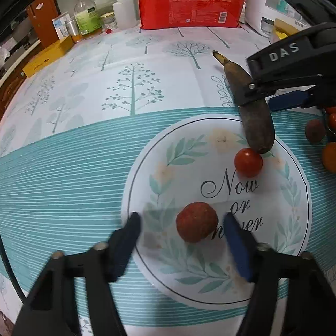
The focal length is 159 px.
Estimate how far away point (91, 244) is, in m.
0.124
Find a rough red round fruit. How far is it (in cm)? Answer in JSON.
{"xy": [196, 222], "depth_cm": 10.8}
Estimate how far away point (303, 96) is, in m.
0.115
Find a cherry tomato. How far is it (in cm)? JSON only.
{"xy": [248, 162], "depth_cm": 12.8}
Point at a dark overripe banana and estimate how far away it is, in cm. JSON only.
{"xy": [252, 113], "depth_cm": 13.2}
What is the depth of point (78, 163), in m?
0.151
